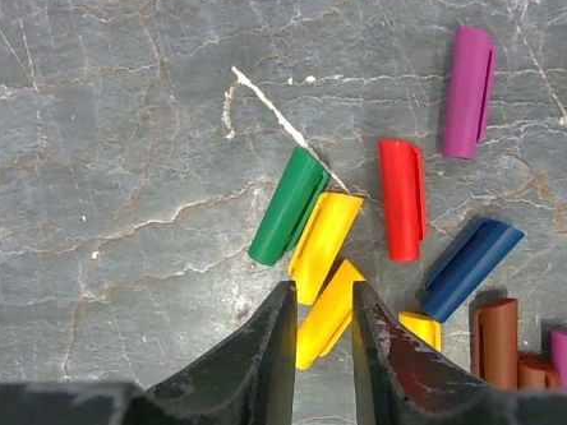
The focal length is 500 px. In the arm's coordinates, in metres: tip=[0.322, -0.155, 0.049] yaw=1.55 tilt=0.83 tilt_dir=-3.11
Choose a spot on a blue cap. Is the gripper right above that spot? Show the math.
Blue cap: pixel (471, 258)
Going straight down, the gripper lands at: (327, 281)
Offset right in the image ≈ 0.049 m
Offset up in the image ≈ 0.008 m
Image right, in the arm's axes = (cos(yaw), sin(yaw)) = (cos(1.55), sin(1.55)) = (0.021, 1.000)
Image up, in the arm's axes = (-sin(yaw), cos(yaw)) = (-1.000, 0.021)
Move = offset right × image right + offset up × image up = 0.049 × (0.021, 1.000) + 0.008 × (-1.000, 0.021) = (-0.007, 0.049) m
Goal = tip + move = (0.322, -0.155) + (-0.007, 0.049) = (0.315, -0.106) m
Length of the move = √((-0.007)² + 0.049²) = 0.049 m
Lined up (within 0.02 m)? 0.049 ≥ 0.02, so no
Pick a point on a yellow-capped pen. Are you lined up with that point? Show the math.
Yellow-capped pen: pixel (327, 322)
Going straight down, the gripper lands at: (327, 281)
Offset right in the image ≈ 0.000 m
Offset up in the image ≈ -0.015 m
Image right, in the arm's axes = (cos(yaw), sin(yaw)) = (cos(1.55), sin(1.55)) = (0.021, 1.000)
Image up, in the arm's axes = (-sin(yaw), cos(yaw)) = (-1.000, 0.021)
Move = offset right × image right + offset up × image up = 0.000 × (0.021, 1.000) + (-0.015) × (-1.000, 0.021) = (0.015, 0.000) m
Goal = tip + move = (0.322, -0.155) + (0.015, 0.000) = (0.337, -0.155) m
Length of the move = √(0.015² + 0.000²) = 0.015 m
Lined up (within 0.02 m)? 0.015 < 0.02, so yes
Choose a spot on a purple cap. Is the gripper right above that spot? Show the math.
Purple cap: pixel (474, 54)
Going straight down, the gripper lands at: (327, 281)
Offset right in the image ≈ 0.048 m
Offset up in the image ≈ 0.075 m
Image right, in the arm's axes = (cos(yaw), sin(yaw)) = (cos(1.55), sin(1.55)) = (0.021, 1.000)
Image up, in the arm's axes = (-sin(yaw), cos(yaw)) = (-1.000, 0.021)
Move = offset right × image right + offset up × image up = 0.048 × (0.021, 1.000) + 0.075 × (-1.000, 0.021) = (-0.074, 0.050) m
Goal = tip + move = (0.322, -0.155) + (-0.074, 0.050) = (0.248, -0.105) m
Length of the move = √((-0.074)² + 0.050²) = 0.089 m
Lined up (within 0.02 m)? 0.089 ≥ 0.02, so no
